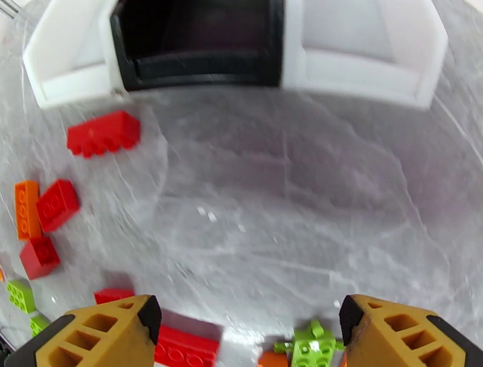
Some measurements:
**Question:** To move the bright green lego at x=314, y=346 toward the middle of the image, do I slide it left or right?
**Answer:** left

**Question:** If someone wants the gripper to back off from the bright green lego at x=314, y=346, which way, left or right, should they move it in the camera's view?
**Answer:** left

